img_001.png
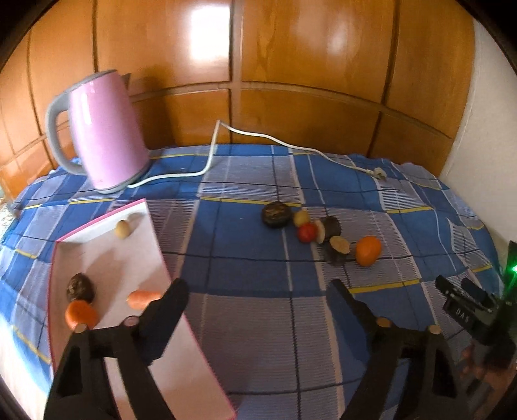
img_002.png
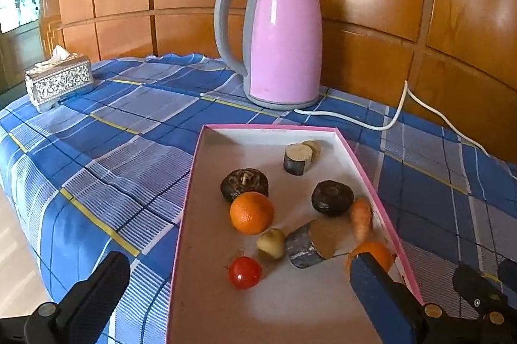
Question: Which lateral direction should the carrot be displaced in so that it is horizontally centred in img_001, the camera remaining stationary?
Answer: right

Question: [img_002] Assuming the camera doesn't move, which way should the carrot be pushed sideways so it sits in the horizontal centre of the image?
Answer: left

